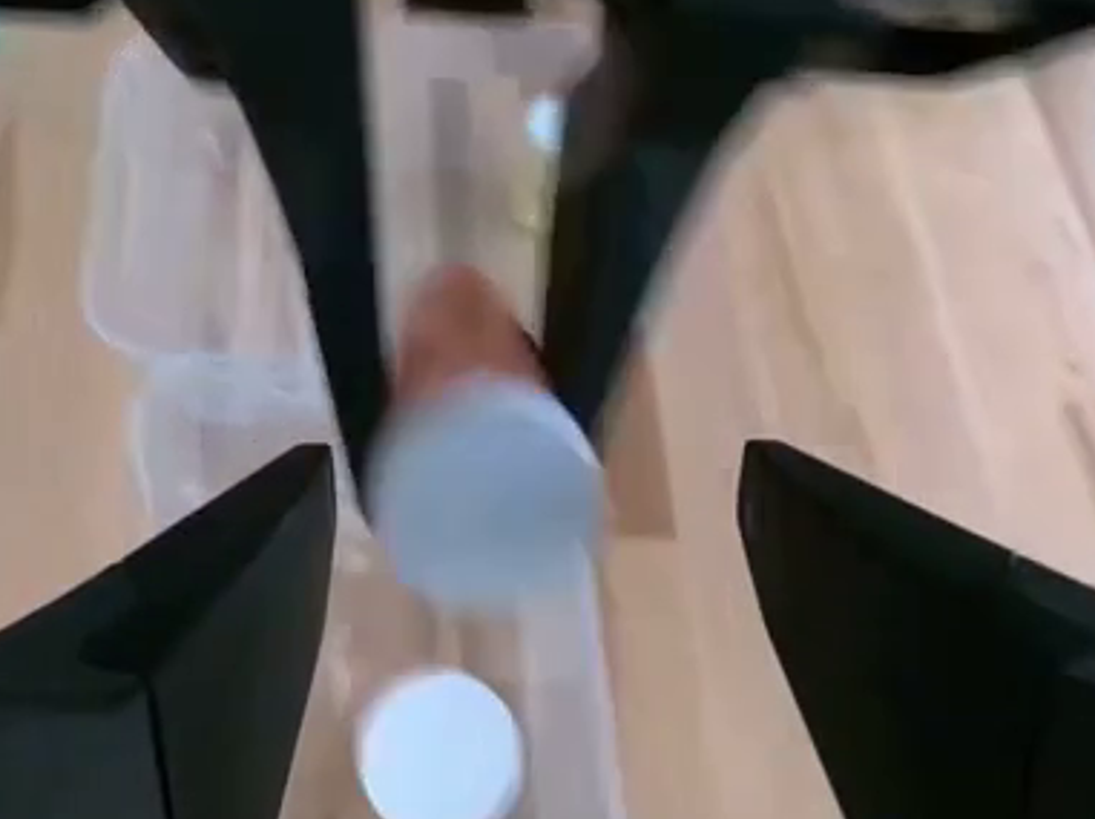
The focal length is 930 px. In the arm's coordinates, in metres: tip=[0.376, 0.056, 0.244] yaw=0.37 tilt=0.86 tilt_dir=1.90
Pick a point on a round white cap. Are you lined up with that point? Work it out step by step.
Round white cap: at (438, 754)
Going straight down, the gripper lands at: (547, 487)
Error right in the picture: about -0.007 m
Error up in the picture: about -0.015 m
Picture right, in the arm's axes = (cos(yaw), sin(yaw)) = (cos(0.37), sin(0.37)) = (0.932, 0.362)
Picture up, in the arm's axes = (-sin(yaw), cos(yaw)) = (-0.362, 0.932)
Move = error right * picture right + error up * picture up = -0.007 * (0.932, 0.362) + (-0.015) * (-0.362, 0.932) = (-0.001, -0.017) m
New position = tip + move = (0.376, 0.056) + (-0.001, -0.017) = (0.375, 0.039) m
Length of the move = sqrt((-0.001)^2 + (-0.017)^2) = 0.017 m
Lined up (within 0.02 m)? 0.017 < 0.02, so yes
